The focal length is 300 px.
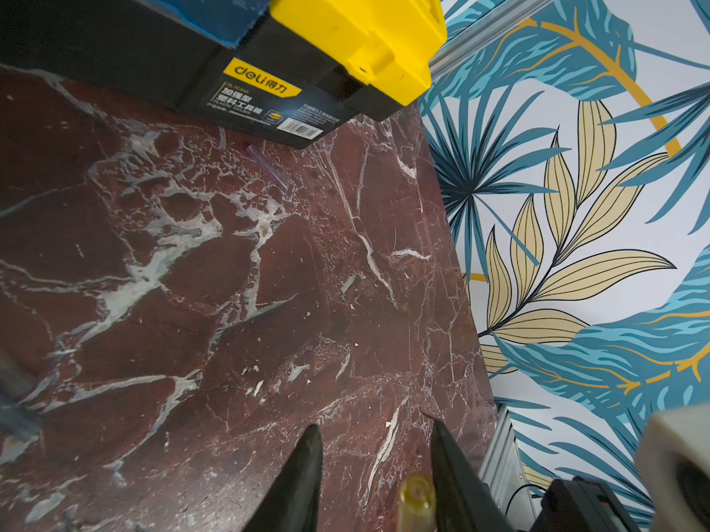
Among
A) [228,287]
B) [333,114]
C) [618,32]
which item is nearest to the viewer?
[228,287]

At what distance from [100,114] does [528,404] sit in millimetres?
800

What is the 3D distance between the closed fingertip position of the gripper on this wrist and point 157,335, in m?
0.176

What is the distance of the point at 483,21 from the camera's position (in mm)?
561

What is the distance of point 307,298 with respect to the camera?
305 millimetres

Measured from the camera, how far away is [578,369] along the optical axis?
1.858ft

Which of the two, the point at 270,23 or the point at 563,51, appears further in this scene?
the point at 563,51

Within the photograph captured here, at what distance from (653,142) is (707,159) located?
2.79 inches

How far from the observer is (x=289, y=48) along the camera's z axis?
0.563 ft

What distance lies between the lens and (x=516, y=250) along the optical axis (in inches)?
23.86

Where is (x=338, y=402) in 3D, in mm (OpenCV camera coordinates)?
(-15, 131, 308)

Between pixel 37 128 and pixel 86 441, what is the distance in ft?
0.550

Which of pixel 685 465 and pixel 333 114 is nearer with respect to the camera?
pixel 685 465

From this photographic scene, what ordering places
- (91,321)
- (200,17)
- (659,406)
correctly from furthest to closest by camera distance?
(659,406), (91,321), (200,17)

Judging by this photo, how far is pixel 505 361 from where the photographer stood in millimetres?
655

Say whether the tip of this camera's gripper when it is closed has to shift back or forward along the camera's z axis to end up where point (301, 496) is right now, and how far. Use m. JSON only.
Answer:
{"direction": "back", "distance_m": 0.026}

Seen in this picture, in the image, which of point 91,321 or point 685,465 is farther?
point 91,321

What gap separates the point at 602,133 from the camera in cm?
49.0

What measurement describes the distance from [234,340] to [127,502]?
10.1cm

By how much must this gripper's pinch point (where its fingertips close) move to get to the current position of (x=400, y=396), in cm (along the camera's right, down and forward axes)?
(5.3, 10.9, 28.9)

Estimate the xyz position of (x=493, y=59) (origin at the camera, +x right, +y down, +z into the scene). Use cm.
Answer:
(28.3, -39.4, 58.6)

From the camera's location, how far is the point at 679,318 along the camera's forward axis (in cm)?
46.0

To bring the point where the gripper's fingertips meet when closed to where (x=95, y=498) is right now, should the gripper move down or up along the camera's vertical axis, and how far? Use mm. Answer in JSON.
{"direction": "down", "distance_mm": 66}

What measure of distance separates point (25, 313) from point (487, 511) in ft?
0.738

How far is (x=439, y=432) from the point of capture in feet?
0.289

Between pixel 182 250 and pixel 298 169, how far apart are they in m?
0.151

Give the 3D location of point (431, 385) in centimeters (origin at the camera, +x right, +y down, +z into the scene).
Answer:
(11.8, 17.1, 44.8)
